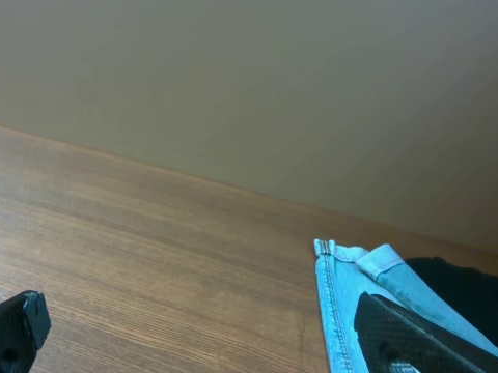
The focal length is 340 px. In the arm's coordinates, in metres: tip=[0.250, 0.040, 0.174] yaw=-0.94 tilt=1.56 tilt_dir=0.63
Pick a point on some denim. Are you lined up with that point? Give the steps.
Denim: at (356, 270)
Going straight down, the gripper lands: below the image
Gap right in the image ≈ 0.247 m
Gap up in the image ≈ 0.290 m
Image right, in the arm's axes = (cos(yaw), sin(yaw)) = (cos(-0.94), sin(-0.94)) = (0.590, -0.808)
Image up, in the arm's axes = (-sin(yaw), cos(yaw)) = (0.808, 0.590)
Move = gap right · image right + gap up · image up = 0.247 · (0.590, -0.808) + 0.290 · (0.808, 0.590) = (0.380, -0.028) m
Target = tip + move = (0.250, 0.040) + (0.380, -0.028) = (0.630, 0.012) m
Distance to move = √(0.380² + (-0.028)²) = 0.381 m
Lined up (within 0.02 m)? 0.381 ≥ 0.02, so no
